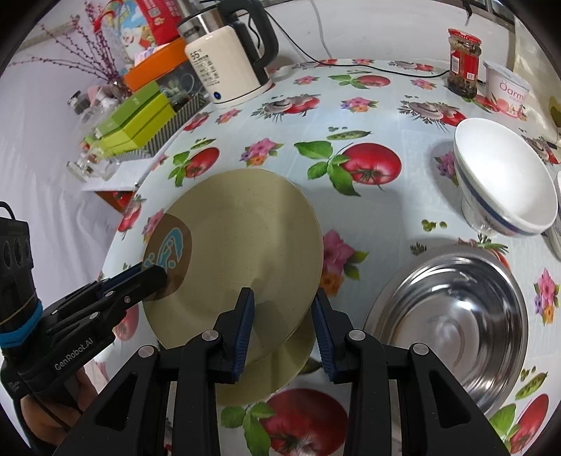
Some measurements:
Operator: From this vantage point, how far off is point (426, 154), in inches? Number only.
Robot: 7.5
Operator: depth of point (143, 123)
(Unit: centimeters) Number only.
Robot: 38.4
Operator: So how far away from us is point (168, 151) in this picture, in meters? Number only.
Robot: 0.375
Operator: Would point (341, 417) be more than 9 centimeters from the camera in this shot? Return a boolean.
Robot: true
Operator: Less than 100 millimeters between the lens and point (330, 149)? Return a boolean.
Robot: false
